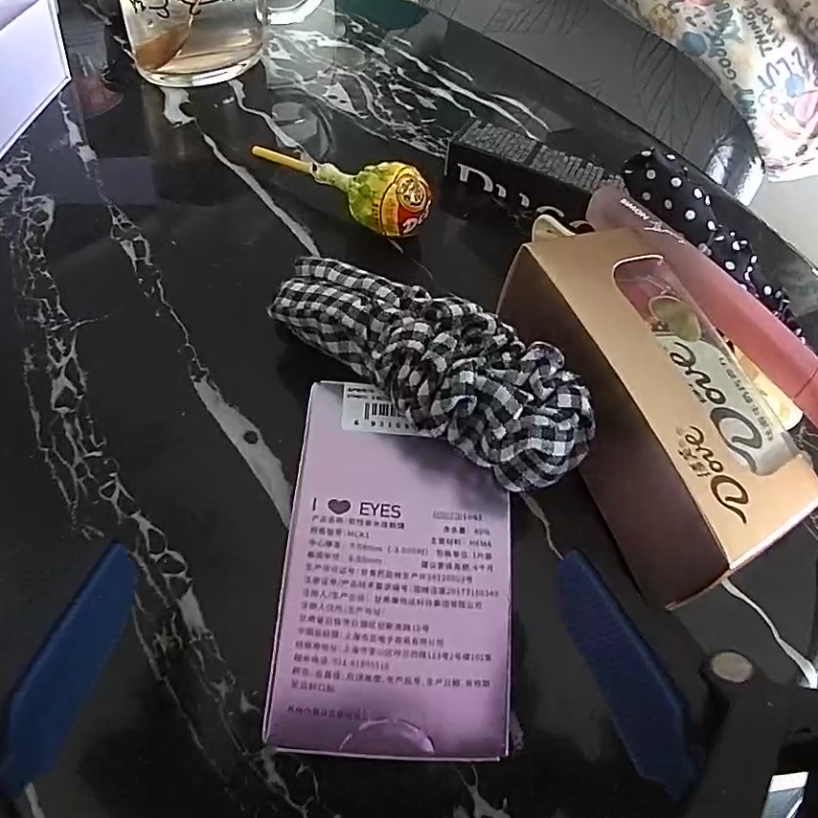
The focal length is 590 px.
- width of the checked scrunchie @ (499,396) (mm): 31
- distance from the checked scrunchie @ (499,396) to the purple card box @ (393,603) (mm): 50
